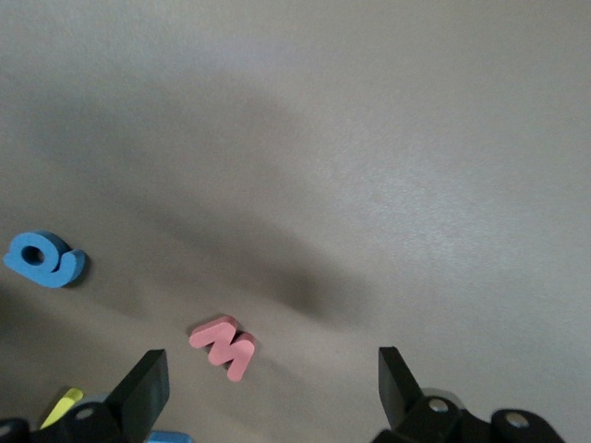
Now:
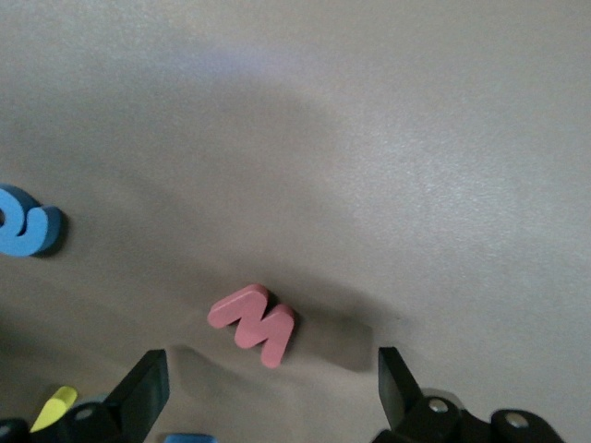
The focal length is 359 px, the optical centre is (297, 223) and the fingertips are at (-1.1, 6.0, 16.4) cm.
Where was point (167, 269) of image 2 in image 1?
[162, 300]
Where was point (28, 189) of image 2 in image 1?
[62, 235]
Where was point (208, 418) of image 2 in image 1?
[185, 420]
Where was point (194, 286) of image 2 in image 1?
[181, 315]
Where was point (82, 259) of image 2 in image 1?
[98, 291]
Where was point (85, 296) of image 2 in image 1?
[97, 320]
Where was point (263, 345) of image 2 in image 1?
[230, 364]
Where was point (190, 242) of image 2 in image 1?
[182, 281]
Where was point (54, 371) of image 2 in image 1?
[66, 376]
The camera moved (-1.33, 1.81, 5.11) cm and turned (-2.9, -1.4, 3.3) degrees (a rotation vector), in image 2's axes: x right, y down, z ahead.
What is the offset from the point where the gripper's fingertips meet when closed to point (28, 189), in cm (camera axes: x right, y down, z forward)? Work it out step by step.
In image 1: (62, 235)
Lens distortion: small
With the camera's turn undone = (62, 235) rotated by (2.9, 1.4, -3.3) degrees = (75, 230)
Parallax in x = 75 - 28 = 47 px
Pixels from centre = 75 - 297 = -222 px
Depth = (focal length * move right - pixels from centre * move ahead) / parallax = (359 * (-1.33) - (-222) * 5.11) / 47 = (-477.47 - (-1134.42)) / 47 = 656.95 / 47 = 14.0 cm
Right of the camera: about -10.7 cm
Down from the camera: about -1.3 cm
Offset = (right, down, depth) - fingertips = (-10.7, -1.3, 14.0) - (-1.1, 6.0, 16.4) = (-9.6, -7.3, -2.4) cm
Between the fingers? no
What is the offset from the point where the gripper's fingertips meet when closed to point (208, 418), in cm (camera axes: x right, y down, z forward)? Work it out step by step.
In image 1: (185, 420)
Lens distortion: small, but the parallax is too slight for a reliable depth
Estimated depth: about 15.9 cm
Right of the camera: about -4.0 cm
Down from the camera: about 8.8 cm
Offset = (right, down, depth) - fingertips = (-4.0, 8.8, 15.9) - (-1.1, 6.0, 16.4) = (-2.9, 2.8, -0.5) cm
Between the fingers? no
